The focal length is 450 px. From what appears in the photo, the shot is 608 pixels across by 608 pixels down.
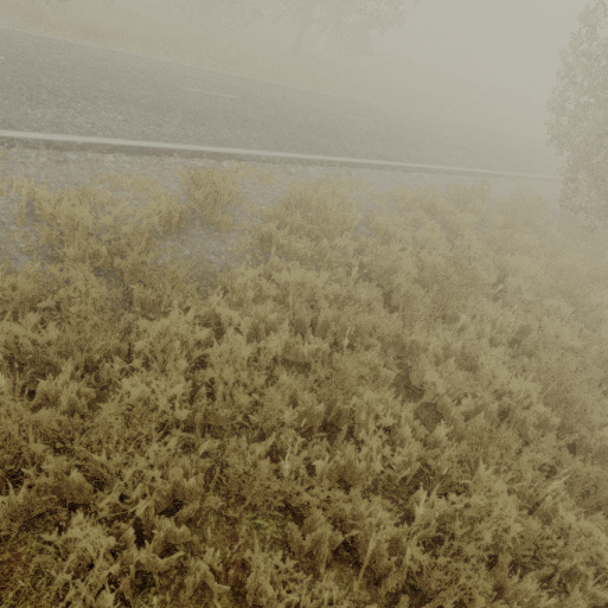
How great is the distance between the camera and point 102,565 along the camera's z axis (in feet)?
8.75

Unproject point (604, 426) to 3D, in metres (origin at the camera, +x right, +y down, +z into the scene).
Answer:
(3.57, 1.45, 4.92)

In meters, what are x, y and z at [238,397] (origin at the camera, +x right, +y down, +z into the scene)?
(-0.49, 0.73, 3.61)

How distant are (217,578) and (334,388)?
172cm

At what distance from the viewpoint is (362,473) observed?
11.8 feet

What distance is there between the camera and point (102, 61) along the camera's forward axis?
36.8 ft

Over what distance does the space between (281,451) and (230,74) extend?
14.4 metres

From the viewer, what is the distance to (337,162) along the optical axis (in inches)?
406

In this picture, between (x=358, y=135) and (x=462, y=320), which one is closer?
(x=462, y=320)

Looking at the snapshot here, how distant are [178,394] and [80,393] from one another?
2.88 ft

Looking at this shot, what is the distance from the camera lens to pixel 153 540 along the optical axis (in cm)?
291

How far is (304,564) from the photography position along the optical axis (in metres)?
3.16

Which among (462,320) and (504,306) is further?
(504,306)

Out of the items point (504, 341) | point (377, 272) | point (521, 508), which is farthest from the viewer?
point (377, 272)

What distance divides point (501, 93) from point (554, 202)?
104ft

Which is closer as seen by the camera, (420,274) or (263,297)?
(263,297)

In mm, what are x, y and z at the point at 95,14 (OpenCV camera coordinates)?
(-6855, -9690, 15655)

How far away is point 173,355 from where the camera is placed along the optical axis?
4005 millimetres

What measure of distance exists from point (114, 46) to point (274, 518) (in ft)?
48.6

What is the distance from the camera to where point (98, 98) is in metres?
8.93

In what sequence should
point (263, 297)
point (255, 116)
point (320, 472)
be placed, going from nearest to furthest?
point (320, 472) < point (263, 297) < point (255, 116)

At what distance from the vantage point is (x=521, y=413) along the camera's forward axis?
4742 mm
